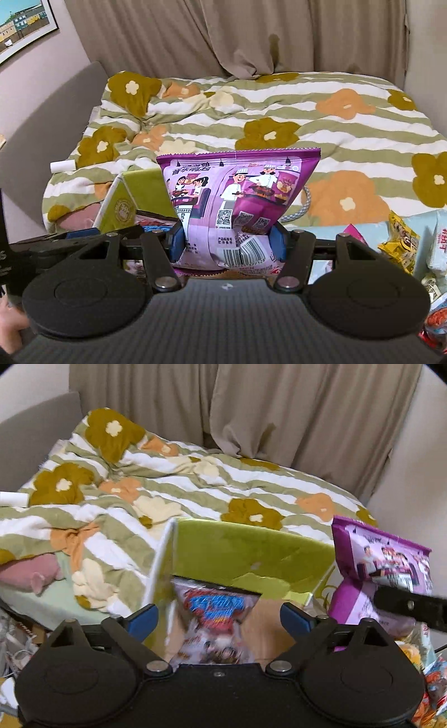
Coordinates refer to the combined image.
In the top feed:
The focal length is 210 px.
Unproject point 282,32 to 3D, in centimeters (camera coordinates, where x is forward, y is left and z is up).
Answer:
(90.1, -30.5, 76.1)

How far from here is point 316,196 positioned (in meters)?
0.559

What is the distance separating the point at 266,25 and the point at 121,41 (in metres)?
0.940

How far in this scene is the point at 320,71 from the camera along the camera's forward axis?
1.114 meters

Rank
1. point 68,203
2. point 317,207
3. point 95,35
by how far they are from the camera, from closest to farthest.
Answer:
point 317,207, point 68,203, point 95,35

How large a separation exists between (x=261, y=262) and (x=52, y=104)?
131.6cm

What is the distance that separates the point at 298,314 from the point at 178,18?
4.432 feet

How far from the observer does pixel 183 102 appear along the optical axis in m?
0.972

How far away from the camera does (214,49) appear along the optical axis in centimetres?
99.1

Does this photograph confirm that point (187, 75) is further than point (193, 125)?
Yes

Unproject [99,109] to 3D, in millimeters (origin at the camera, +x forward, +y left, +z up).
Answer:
(1068, 772, 402)

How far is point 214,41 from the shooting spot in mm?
961

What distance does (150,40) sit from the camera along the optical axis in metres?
1.091

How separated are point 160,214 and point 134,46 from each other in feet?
4.261

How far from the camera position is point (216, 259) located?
0.357 ft

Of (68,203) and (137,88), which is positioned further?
(137,88)

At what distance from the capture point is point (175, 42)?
1.103 metres
